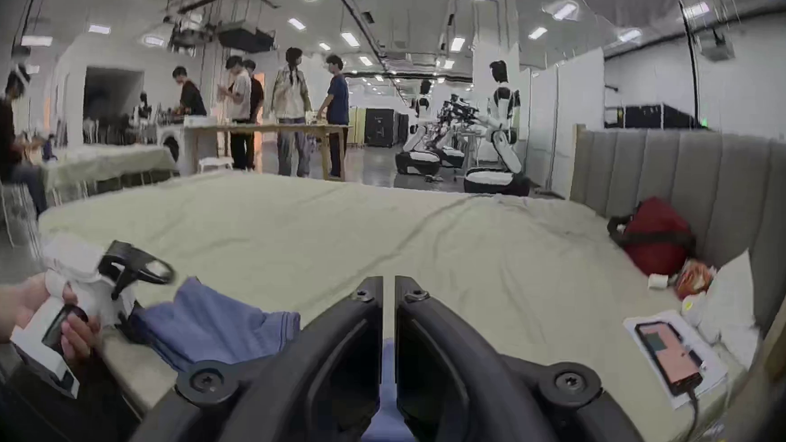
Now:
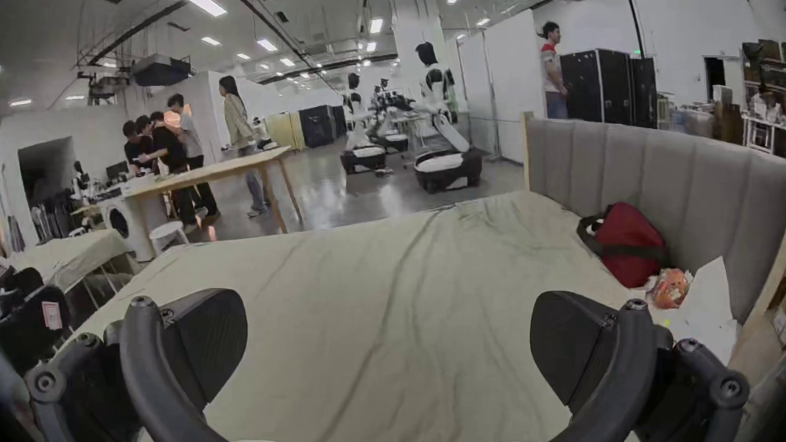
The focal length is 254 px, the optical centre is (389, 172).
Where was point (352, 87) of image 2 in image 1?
[422, 93]
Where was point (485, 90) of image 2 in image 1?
[549, 122]
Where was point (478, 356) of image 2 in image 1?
[491, 285]
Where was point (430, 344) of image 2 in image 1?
[444, 266]
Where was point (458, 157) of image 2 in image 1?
[509, 176]
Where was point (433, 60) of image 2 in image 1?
[504, 78]
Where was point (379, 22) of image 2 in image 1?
[460, 41]
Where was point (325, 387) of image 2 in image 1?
[327, 271]
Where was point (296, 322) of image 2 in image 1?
[320, 227]
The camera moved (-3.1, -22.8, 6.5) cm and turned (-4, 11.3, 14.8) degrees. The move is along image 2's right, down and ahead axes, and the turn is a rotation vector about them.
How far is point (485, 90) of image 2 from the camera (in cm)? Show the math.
Same point in image 1: (549, 122)
Lens distortion: too large to triangulate
Depth ~ 335.7 cm
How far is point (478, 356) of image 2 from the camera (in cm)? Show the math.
Same point in image 1: (491, 285)
Lens distortion: too large to triangulate
Depth ~ 39.6 cm
